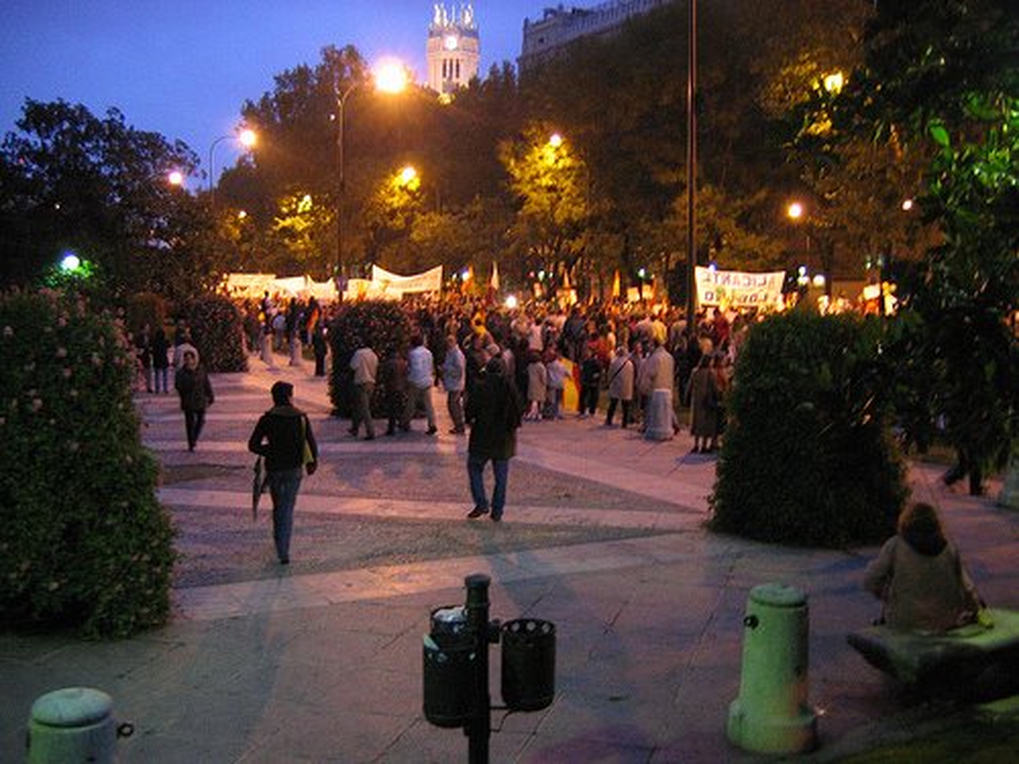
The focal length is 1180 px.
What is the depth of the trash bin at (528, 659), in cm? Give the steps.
Opposite edges: (528, 617), (528, 712)
Real span ≈ 37.2 cm
Span in the image = 712 - 617 = 95 px
Distance = focal length · real span / span in the image = 1180 · 37.2 / 95 = 462.1 cm
